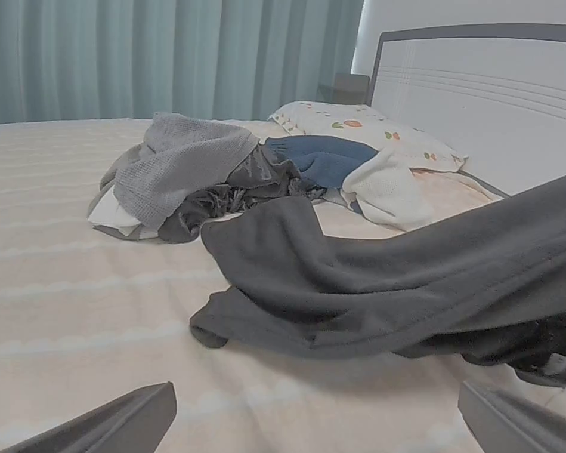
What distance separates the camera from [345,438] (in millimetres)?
173

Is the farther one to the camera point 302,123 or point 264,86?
point 264,86

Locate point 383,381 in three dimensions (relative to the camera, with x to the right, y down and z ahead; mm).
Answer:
(76, 120, 215)

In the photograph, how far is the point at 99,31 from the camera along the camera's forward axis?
3.931ft

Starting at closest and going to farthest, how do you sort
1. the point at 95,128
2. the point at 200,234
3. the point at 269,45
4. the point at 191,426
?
the point at 191,426 < the point at 200,234 < the point at 95,128 < the point at 269,45

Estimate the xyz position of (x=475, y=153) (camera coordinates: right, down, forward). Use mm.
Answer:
(517, -205, 735)

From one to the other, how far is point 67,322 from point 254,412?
7.14 inches

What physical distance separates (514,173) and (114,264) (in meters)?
0.809

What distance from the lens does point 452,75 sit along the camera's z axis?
0.801 m

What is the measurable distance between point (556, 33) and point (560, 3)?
8.3 centimetres

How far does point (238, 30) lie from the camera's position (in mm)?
1347

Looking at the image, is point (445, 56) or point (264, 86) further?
point (264, 86)

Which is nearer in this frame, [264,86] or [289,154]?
[289,154]

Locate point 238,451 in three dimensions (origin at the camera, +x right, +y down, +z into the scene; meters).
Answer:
(-0.030, 0.137, 0.163)

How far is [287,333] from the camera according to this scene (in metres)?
0.225

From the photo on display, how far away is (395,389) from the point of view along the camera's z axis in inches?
8.20

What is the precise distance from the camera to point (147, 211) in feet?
1.106

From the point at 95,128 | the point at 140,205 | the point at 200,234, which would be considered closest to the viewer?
the point at 140,205

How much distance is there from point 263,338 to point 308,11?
5.446 ft

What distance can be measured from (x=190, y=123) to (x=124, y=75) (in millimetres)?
1237

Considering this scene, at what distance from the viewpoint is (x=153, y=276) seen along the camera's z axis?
1.009ft

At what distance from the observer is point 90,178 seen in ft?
1.741

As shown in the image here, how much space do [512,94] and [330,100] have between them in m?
1.064
